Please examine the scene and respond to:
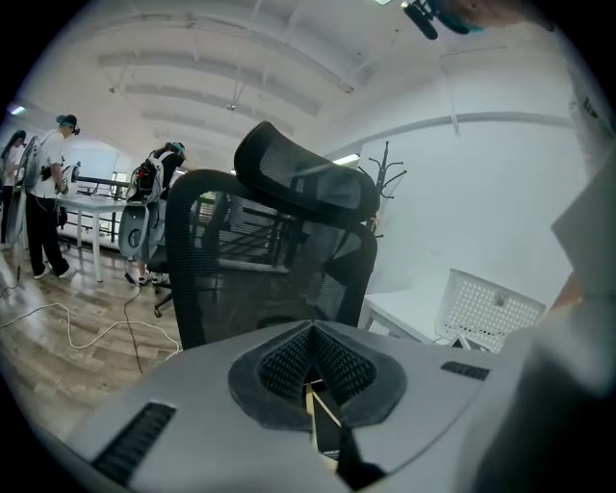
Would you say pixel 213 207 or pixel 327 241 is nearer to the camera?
pixel 213 207

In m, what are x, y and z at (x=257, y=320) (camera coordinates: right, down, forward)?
(-0.100, 0.137, 0.245)

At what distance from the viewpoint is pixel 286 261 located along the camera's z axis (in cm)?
28.1

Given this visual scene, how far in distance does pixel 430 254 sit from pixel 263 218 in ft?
3.394

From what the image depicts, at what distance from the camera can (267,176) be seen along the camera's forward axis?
0.233 m

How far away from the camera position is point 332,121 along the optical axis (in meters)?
1.985

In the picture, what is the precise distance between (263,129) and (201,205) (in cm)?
15.8

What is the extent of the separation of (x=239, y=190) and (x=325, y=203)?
0.587ft

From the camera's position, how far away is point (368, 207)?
1.165 feet

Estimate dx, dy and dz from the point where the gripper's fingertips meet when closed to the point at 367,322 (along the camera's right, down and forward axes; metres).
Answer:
(0.220, 0.254, 0.423)

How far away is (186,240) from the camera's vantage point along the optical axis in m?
0.176

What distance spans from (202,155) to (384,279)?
668.3 cm

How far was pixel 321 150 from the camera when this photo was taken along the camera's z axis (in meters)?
2.107

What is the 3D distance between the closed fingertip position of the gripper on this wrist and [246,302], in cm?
18.1

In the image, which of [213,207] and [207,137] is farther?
[207,137]

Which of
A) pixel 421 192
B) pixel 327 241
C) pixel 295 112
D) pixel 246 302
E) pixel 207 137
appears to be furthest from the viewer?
pixel 207 137

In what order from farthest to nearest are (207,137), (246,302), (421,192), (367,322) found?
(207,137) > (421,192) > (367,322) > (246,302)

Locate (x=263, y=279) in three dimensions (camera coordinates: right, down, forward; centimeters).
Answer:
(-8.8, 6.0, 25.5)

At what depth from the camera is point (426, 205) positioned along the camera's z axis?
0.849 metres

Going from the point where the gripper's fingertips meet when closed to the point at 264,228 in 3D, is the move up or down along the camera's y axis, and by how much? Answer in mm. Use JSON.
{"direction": "up", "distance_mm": 86}

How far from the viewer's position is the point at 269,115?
286.0cm

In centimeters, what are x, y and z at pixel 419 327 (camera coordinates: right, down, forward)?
(34.4, 25.9, 36.5)

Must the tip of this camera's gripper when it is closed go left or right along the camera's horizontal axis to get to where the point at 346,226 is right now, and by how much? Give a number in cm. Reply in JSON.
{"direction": "right", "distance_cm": 8.1}

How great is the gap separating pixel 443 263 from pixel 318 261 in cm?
90.8

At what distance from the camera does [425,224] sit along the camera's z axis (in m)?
0.846

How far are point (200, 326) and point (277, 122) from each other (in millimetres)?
4591

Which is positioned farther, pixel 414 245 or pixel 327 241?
pixel 414 245
